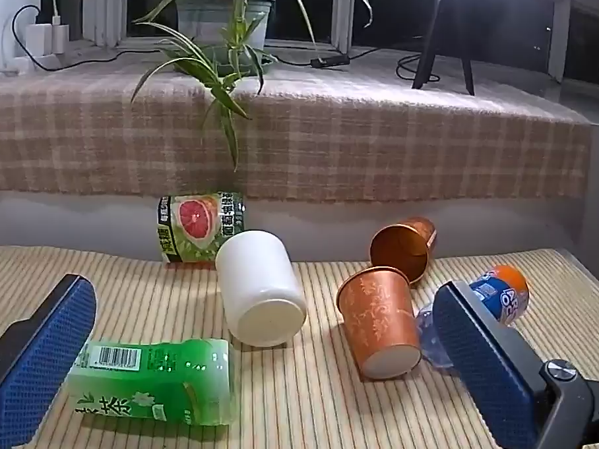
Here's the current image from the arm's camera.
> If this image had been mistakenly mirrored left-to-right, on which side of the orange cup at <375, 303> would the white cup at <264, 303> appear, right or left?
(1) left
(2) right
(2) right
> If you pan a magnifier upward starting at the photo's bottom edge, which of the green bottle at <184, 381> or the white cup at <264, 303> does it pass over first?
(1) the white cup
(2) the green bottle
(2) the green bottle
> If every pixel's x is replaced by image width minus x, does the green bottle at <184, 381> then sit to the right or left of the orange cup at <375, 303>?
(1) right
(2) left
(1) right
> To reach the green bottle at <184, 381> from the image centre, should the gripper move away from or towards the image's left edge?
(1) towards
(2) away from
(1) towards
